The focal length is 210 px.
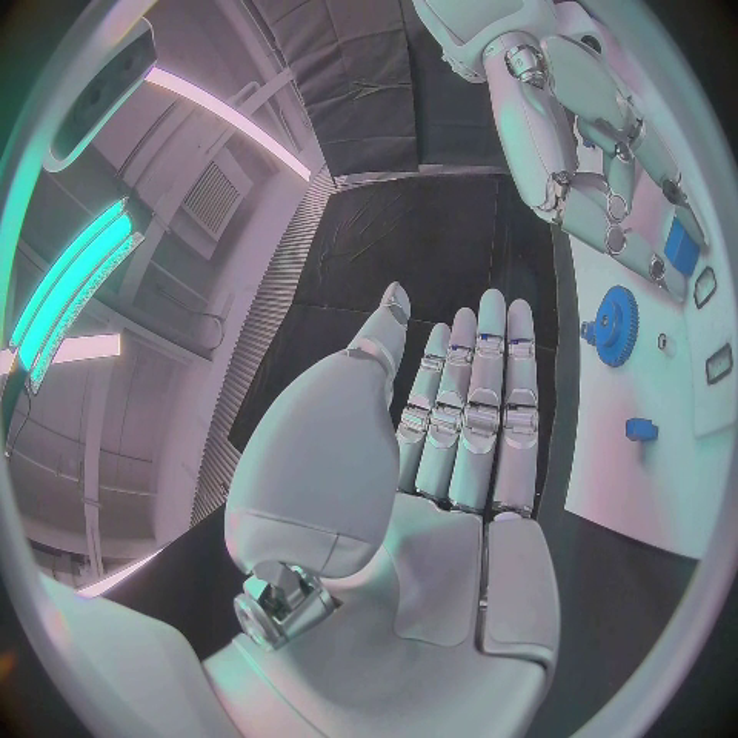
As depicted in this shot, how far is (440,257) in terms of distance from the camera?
0.818 meters

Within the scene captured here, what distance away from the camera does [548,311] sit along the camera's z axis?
0.581 meters

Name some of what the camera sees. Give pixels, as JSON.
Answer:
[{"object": "blue gear", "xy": [615, 323]}]

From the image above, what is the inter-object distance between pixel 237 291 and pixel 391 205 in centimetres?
143.3

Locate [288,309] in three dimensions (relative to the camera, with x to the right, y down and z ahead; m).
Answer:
(-0.496, -0.296, 1.156)

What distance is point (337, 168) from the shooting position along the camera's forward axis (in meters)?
1.147

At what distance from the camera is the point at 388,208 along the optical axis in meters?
1.022

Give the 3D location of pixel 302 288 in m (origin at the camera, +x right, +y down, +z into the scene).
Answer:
(-0.408, -0.392, 1.140)

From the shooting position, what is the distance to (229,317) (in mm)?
1539

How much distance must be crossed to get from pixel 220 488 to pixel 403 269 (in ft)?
5.050

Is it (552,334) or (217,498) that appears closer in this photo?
(552,334)

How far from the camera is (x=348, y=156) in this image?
42.08 inches

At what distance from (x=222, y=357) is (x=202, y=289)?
1016 mm

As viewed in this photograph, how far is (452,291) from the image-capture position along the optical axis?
75.9cm

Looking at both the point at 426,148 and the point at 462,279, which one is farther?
the point at 426,148

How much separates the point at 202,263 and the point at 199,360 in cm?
93.8

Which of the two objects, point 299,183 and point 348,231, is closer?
point 348,231

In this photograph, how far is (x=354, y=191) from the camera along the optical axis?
3.901ft
